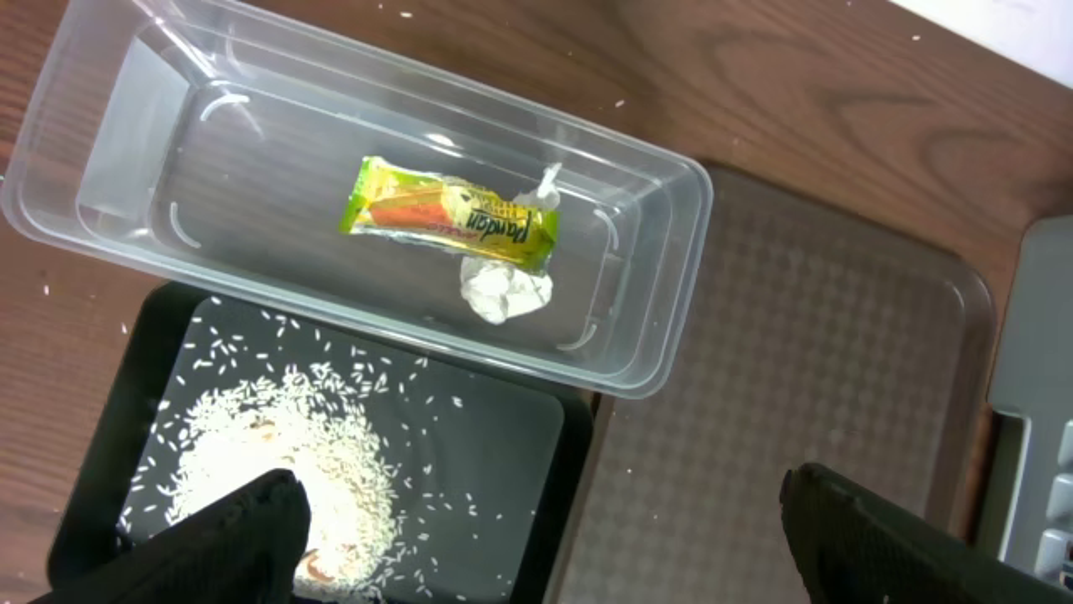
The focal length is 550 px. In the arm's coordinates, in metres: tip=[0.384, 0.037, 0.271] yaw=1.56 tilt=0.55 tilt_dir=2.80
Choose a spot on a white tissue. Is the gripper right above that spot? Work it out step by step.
White tissue: pixel (505, 292)
Going straight down, the gripper lands at: (455, 378)
Error right in the picture: about 0.028 m
Error up in the picture: about 0.056 m
Picture right, in the arm's axes = (cos(yaw), sin(yaw)) = (cos(1.56), sin(1.56)) = (0.011, 1.000)
Picture up, in the arm's axes = (-sin(yaw), cos(yaw)) = (-1.000, 0.011)
Move = error right * picture right + error up * picture up = 0.028 * (0.011, 1.000) + 0.056 * (-1.000, 0.011) = (-0.056, 0.029) m
Target = tip + move = (0.384, 0.037) + (-0.056, 0.029) = (0.328, 0.066) m
Distance to move = sqrt((-0.056)^2 + 0.029^2) = 0.063 m
Lined up (within 0.02 m)? 0.063 >= 0.02, so no
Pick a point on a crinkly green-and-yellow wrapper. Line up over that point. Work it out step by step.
Crinkly green-and-yellow wrapper: pixel (411, 207)
Going straight down, the gripper lands at: (455, 378)
Error right in the picture: about -0.030 m
Error up in the picture: about 0.108 m
Picture right, in the arm's axes = (cos(yaw), sin(yaw)) = (cos(1.56), sin(1.56)) = (0.011, 1.000)
Picture up, in the arm's axes = (-sin(yaw), cos(yaw)) = (-1.000, 0.011)
Move = error right * picture right + error up * picture up = -0.030 * (0.011, 1.000) + 0.108 * (-1.000, 0.011) = (-0.108, -0.029) m
Target = tip + move = (0.384, 0.037) + (-0.108, -0.029) = (0.276, 0.008) m
Distance to move = sqrt((-0.108)^2 + (-0.029)^2) = 0.112 m
Lined up before the move (within 0.02 m)? 0.112 >= 0.02, so no
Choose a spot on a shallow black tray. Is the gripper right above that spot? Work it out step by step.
Shallow black tray: pixel (493, 569)
Going straight down, the gripper lands at: (455, 378)
Error right in the picture: about 0.028 m
Error up in the picture: about -0.129 m
Picture right, in the arm's axes = (cos(yaw), sin(yaw)) = (cos(1.56), sin(1.56)) = (0.011, 1.000)
Picture up, in the arm's axes = (-sin(yaw), cos(yaw)) = (-1.000, 0.011)
Move = error right * picture right + error up * picture up = 0.028 * (0.011, 1.000) + (-0.129) * (-1.000, 0.011) = (0.129, 0.027) m
Target = tip + move = (0.384, 0.037) + (0.129, 0.027) = (0.513, 0.064) m
Distance to move = sqrt(0.129^2 + 0.027^2) = 0.132 m
Lined up (within 0.02 m)? 0.132 >= 0.02, so no
